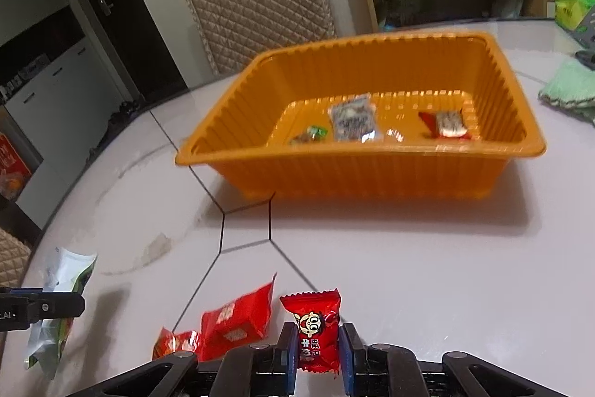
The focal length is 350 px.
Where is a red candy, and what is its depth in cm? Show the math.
Position in the image: (314, 311)
Edges: (309, 292), (318, 372)
Size in pixels = √((318 - 309)² + (372 - 292)²) = 81 px
Physical size ≈ 3.4 cm
Depth = focal length · physical size / size in pixels = 350 · 3.4 / 81 = 14.7 cm
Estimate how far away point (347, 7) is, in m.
1.11
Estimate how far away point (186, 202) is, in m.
0.34
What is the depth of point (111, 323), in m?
0.27
